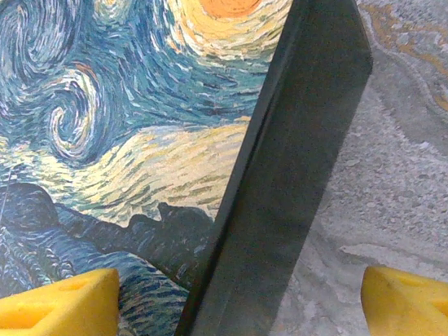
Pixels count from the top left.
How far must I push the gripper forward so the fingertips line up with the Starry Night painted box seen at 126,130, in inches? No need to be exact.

1 inch.

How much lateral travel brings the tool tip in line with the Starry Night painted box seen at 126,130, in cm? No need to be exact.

Left 4 centimeters.

